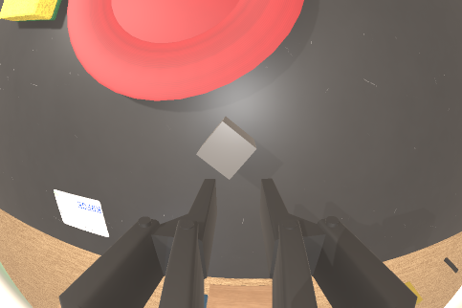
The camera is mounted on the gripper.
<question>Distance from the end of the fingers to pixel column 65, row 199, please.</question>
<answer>9.6 in.</answer>
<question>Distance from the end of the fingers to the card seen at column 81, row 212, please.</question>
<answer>8.9 in.</answer>
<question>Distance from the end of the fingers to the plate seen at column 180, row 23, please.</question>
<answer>5.7 in.</answer>
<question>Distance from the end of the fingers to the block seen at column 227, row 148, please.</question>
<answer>2.0 in.</answer>
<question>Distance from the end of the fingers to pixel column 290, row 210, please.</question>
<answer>4.4 in.</answer>
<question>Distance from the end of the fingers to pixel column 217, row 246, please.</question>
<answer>5.2 in.</answer>
